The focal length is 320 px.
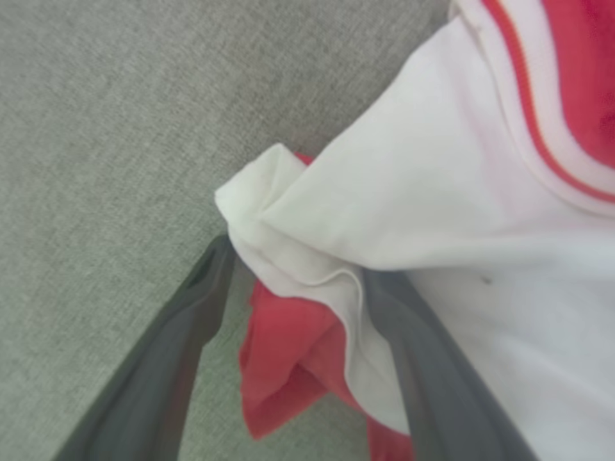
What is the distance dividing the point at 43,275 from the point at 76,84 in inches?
2.25

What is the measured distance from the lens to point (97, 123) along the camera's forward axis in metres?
0.084

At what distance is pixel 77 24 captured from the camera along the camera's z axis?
0.078 metres

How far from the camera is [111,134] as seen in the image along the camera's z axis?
8.5 centimetres

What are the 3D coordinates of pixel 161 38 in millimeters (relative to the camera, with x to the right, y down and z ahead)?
(-39, -51, 80)

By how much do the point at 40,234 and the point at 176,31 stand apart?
0.070 m

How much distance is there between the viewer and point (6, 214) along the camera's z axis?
0.088 m

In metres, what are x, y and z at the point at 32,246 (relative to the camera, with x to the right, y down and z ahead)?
(-0.082, 0.005, 0.090)

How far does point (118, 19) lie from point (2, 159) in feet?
0.169

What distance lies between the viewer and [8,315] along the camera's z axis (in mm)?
94

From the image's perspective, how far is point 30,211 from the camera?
0.088m

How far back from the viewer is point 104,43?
0.079 meters

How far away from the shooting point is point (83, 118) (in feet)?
0.275

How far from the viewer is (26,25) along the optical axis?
78 millimetres

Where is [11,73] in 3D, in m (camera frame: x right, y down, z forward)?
(-0.081, -0.043, 0.081)

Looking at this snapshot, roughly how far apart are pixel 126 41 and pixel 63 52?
1.8 centimetres
